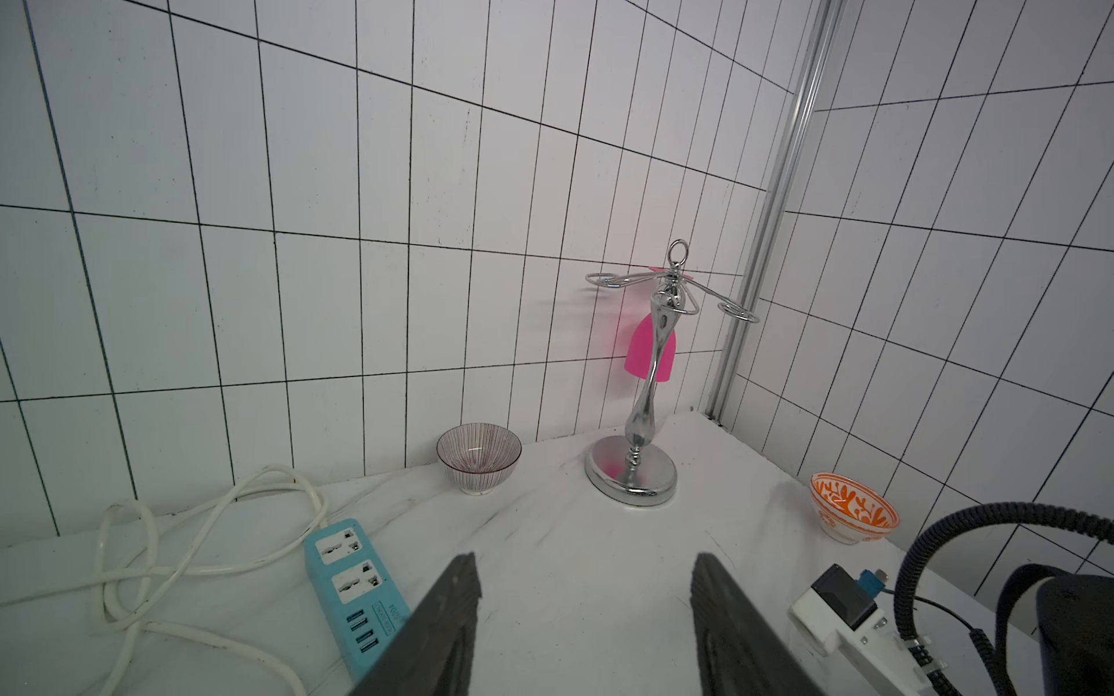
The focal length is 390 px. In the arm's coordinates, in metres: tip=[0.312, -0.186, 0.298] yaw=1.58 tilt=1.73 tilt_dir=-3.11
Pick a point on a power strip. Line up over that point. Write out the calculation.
Power strip: at (361, 600)
Where the gripper would land: below the picture
Error right in the picture ≈ -0.145 m
Error up in the picture ≈ 0.183 m
Picture right, in the arm's axes = (cos(yaw), sin(yaw)) = (cos(1.58), sin(1.58)) = (-0.009, 1.000)
Picture up, in the arm's axes = (-sin(yaw), cos(yaw)) = (-1.000, -0.009)
Move = error right × picture right + error up × picture up = -0.145 × (-0.009, 1.000) + 0.183 × (-1.000, -0.009) = (-0.182, -0.147) m
New position = tip + move = (0.312, -0.186) + (-0.182, -0.147) = (0.130, -0.333) m
Distance to move = √((-0.182)² + (-0.147)²) = 0.234 m
Lined up to begin with (within 0.02 m)? 0.234 ≥ 0.02, so no
